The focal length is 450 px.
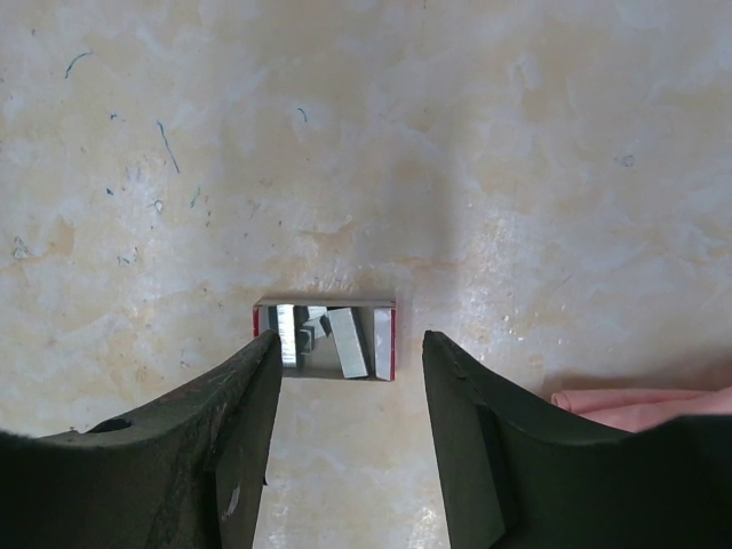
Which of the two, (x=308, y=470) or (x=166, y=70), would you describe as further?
(x=308, y=470)

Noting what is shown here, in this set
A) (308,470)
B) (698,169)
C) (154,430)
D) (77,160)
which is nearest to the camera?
(154,430)

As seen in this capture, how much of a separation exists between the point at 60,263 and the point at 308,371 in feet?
0.459

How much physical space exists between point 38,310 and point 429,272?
0.208m

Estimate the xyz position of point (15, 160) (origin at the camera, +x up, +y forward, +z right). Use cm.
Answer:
(5.8, 21.8, -17.2)

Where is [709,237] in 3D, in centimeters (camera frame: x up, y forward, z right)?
(1.8, 19.1, 14.8)

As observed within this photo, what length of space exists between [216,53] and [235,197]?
2.47 inches

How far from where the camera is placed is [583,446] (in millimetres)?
46

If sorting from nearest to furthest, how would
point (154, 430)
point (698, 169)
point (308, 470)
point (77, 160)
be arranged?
point (154, 430), point (698, 169), point (77, 160), point (308, 470)

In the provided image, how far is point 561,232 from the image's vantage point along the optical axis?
198 mm

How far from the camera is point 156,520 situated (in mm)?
60

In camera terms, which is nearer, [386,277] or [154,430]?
[154,430]

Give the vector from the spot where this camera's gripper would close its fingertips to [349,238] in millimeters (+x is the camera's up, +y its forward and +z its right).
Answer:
(39, 60, -4)

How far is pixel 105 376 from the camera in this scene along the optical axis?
0.243 meters

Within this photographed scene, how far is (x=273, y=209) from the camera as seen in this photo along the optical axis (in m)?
0.210

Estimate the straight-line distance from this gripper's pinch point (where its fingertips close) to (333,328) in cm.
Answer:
6.4

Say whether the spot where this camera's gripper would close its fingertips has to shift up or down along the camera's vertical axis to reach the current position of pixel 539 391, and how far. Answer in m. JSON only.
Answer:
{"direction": "down", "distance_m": 0.035}

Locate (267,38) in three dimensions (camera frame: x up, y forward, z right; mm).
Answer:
(103, 191, -42)

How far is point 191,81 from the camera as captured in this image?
199 millimetres

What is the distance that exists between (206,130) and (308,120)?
0.157ft

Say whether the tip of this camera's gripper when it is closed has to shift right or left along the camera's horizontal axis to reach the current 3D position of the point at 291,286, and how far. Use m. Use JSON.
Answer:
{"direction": "left", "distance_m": 0.033}

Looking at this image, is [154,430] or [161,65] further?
[161,65]

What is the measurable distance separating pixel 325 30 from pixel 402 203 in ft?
0.261

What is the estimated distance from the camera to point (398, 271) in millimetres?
210

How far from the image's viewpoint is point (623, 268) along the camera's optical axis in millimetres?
198

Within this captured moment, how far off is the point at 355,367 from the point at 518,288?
8.5cm

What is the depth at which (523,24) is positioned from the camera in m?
0.179
